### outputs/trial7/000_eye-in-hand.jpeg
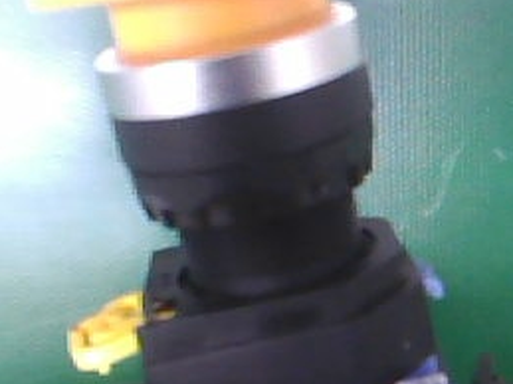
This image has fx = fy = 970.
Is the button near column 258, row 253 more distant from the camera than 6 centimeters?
yes
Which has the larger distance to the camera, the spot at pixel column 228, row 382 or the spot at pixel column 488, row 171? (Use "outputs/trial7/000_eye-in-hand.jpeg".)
the spot at pixel column 488, row 171
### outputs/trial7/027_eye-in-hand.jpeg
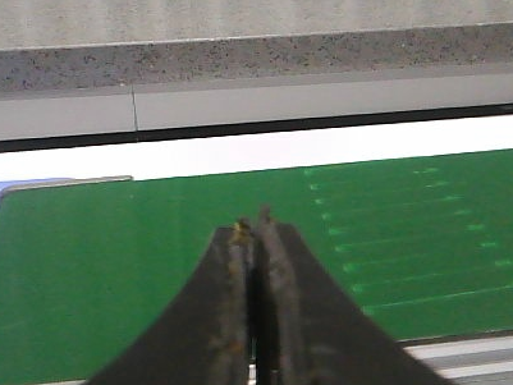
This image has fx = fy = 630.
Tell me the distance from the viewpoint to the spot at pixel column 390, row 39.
54.2 centimeters
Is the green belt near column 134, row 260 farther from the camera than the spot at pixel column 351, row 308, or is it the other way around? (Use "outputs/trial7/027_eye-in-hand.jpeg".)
the green belt near column 134, row 260
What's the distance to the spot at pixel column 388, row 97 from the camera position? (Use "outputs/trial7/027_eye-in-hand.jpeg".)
58.7 centimeters
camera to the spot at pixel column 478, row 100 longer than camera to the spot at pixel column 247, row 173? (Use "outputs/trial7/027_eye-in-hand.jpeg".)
yes
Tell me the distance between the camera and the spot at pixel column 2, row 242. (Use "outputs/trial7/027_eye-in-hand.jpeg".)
32.9 centimeters
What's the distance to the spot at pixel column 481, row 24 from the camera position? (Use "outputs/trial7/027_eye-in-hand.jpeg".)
54.4 centimeters
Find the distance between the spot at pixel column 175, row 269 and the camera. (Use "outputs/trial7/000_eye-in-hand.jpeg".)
12.2 centimeters
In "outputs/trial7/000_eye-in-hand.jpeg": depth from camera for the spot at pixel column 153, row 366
11.0 centimeters
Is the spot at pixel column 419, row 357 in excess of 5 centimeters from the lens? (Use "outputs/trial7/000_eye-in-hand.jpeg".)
yes
